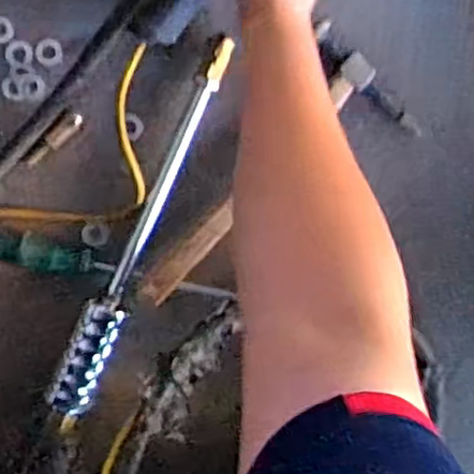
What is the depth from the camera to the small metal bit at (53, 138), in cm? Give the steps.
Edges: (23, 164), (81, 114)
True size across the line of sight ≈ 7.0 cm
Size in pixels = √((81 - 23)² + (164 - 114)²) = 77 px
Focal length ≈ 690 px
Distance = focal length · true size / size in pixels = 690 · 7.0 / 77 = 62.7 cm
